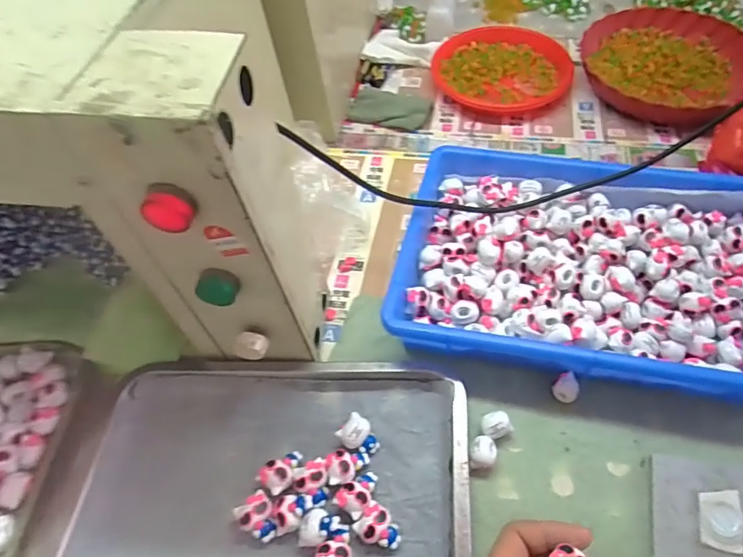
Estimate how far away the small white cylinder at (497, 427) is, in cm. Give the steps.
Edge pixels: (480, 427), (513, 427)
Actual size: about 2.8 cm
Size in the image = 513 - 480 = 33 px
Focal length: about 510 px
Distance = focal length * actual size / size in the image = 510 * 2.8 / 33 = 43.3 cm
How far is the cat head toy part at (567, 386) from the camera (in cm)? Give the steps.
Edge pixels: (567, 371), (567, 404)
Actual size: about 2.9 cm
Size in the image = 404 - 371 = 33 px
Distance = focal length * actual size / size in the image = 510 * 2.9 / 33 = 44.8 cm
